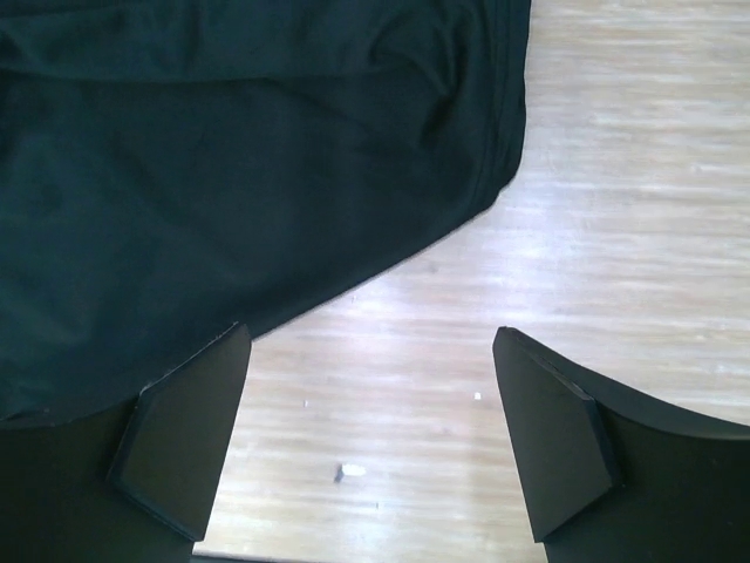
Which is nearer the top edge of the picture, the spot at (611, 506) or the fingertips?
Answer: The fingertips
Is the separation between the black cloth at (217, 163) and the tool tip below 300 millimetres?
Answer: Yep
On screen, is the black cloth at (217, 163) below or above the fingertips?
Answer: Above
